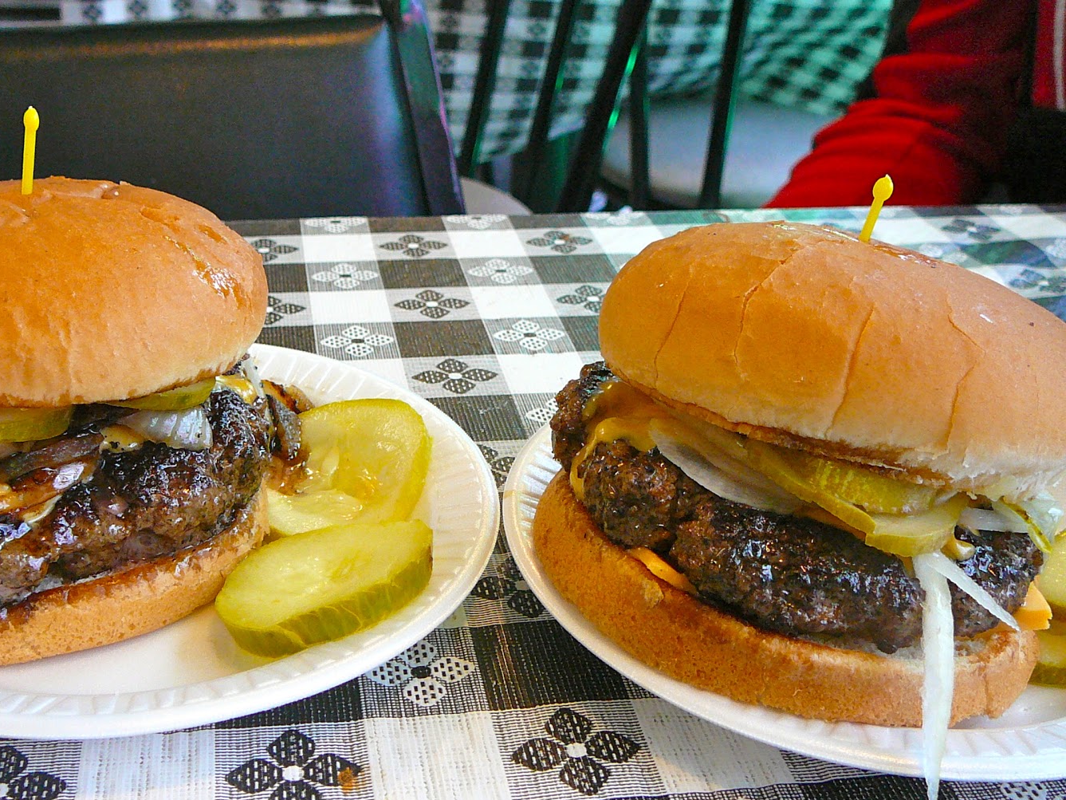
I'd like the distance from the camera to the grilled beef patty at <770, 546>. 10.5 inches
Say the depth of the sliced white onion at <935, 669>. 10.1 inches
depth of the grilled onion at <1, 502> 10.6 inches
